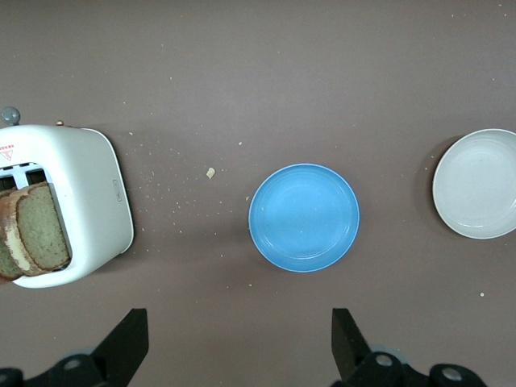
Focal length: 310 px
To move the white toaster closer to the middle of the picture, which way would it have to go, left or right?
Answer:
right
Suppose a hand presses on the camera-view right side of the white toaster and shoves it sideways; will the white toaster go toward the gripper or away from the gripper?
Answer:
away from the gripper
